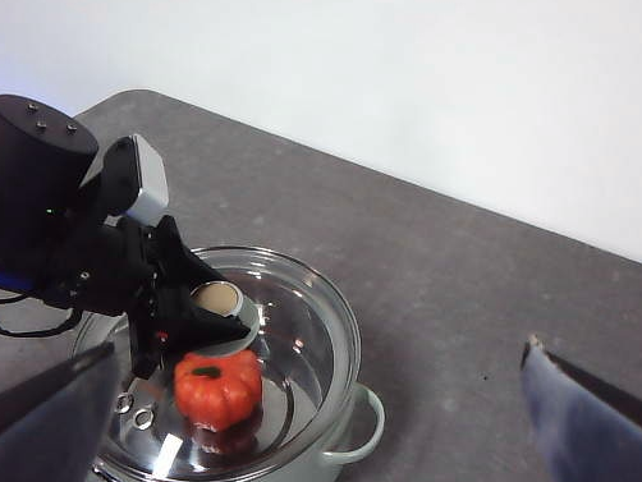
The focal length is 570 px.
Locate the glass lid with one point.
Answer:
[299,312]

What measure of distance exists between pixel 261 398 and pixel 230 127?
22.76 inches

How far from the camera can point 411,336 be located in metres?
0.68

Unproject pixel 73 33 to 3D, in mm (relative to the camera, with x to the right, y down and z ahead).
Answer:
(-469, -394, 1105)

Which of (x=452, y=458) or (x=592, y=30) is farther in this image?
(x=592, y=30)

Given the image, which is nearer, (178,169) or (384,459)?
(384,459)

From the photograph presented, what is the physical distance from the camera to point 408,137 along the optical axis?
0.87m

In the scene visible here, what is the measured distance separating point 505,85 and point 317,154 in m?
0.33

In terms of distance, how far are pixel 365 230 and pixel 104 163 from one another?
0.50 meters

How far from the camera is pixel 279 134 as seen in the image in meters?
1.00

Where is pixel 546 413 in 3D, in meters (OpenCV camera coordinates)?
(0.046, 0.035, 0.117)

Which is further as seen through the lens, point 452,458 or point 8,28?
point 8,28

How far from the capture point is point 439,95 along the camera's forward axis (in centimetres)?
80.5

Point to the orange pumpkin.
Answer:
(218, 386)

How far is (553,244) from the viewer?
805 millimetres

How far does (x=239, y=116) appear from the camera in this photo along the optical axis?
3.369 feet

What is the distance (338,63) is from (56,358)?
55.2cm

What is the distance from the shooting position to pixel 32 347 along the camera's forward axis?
65.3cm

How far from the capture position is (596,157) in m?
0.74
